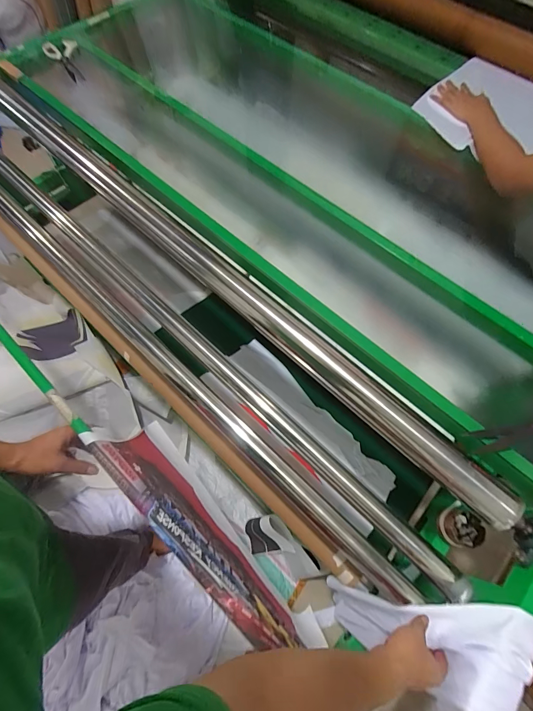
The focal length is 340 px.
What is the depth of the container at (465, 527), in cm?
85.8
